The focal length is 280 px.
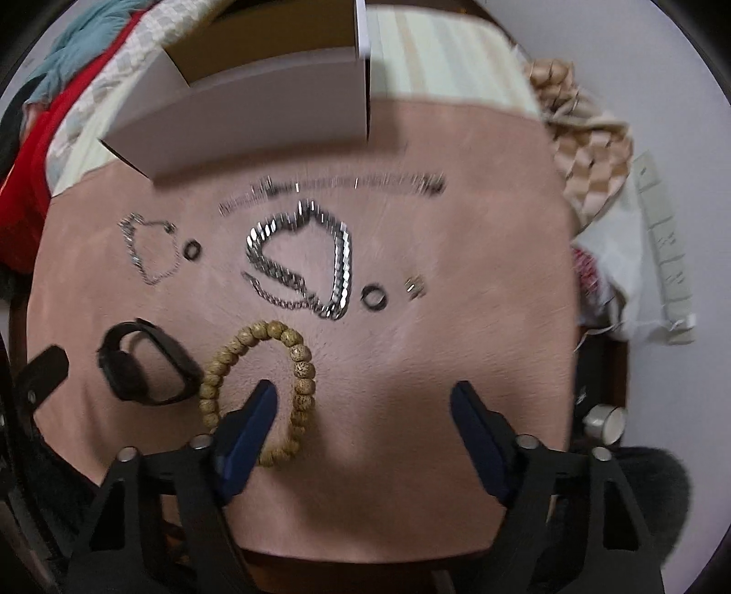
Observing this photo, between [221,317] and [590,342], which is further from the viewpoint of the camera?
[590,342]

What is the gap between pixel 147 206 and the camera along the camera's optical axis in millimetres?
163

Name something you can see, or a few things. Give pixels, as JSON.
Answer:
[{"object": "black watch band", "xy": [146, 370]}, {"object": "tan wooden bead bracelet", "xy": [304, 370]}, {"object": "pale wall", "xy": [676, 114]}]

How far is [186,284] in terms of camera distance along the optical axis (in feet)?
0.504

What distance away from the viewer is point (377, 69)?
17.2cm

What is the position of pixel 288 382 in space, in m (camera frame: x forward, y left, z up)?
(0.144, 0.040, -0.039)

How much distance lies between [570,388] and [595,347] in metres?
0.586

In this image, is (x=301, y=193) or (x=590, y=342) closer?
(x=301, y=193)

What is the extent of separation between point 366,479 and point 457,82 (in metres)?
0.297

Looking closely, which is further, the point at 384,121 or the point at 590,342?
the point at 590,342

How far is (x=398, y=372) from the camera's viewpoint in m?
0.144

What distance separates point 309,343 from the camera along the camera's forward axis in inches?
5.78

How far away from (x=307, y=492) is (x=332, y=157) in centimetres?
20.5

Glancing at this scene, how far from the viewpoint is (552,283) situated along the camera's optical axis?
0.147 metres

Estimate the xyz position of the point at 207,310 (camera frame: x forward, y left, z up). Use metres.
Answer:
(0.151, 0.094, 0.000)

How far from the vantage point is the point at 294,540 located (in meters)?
0.130

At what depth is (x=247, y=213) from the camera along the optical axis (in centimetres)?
15.8

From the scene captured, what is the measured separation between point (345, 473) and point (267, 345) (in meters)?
0.083
